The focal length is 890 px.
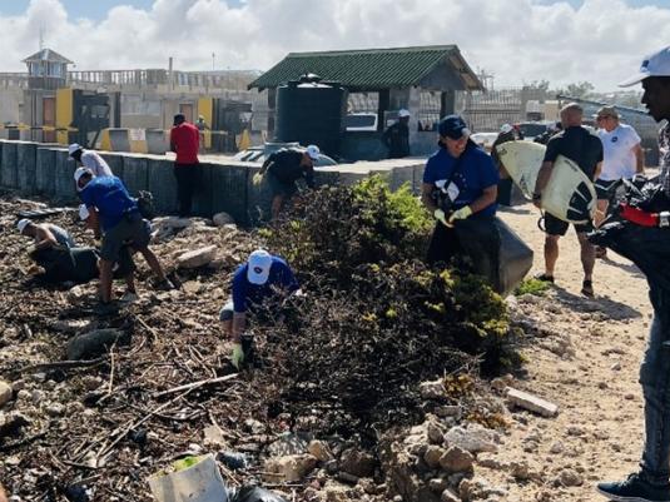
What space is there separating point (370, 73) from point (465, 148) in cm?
1270

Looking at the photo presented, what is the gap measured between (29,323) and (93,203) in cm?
123

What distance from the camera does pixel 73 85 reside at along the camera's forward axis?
4176cm

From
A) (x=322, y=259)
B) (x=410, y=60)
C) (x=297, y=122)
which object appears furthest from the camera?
(x=410, y=60)

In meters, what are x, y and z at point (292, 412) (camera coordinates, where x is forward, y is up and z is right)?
(4.84, -0.87, -0.23)

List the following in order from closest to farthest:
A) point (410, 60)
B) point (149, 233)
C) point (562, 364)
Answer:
1. point (562, 364)
2. point (149, 233)
3. point (410, 60)

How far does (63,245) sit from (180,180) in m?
2.50

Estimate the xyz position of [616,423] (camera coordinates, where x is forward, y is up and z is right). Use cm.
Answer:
(459, -88, 143)

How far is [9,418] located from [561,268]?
5555 mm

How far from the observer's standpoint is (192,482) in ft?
12.1

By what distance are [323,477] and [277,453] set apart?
0.37 metres

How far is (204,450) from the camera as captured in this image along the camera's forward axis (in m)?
4.52

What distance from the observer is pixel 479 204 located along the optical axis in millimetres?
6211

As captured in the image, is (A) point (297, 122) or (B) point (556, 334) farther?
(A) point (297, 122)

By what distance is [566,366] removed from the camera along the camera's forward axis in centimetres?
565

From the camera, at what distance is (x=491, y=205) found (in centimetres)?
632

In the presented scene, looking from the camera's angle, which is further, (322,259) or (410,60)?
(410,60)

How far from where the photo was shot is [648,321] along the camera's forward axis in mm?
6916

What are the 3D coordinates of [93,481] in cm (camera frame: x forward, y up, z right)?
(431, -112, -117)

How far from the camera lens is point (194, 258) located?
8745mm

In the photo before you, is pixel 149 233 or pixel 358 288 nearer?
pixel 358 288

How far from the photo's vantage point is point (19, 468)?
4.66 meters

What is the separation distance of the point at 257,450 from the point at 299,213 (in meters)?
3.61
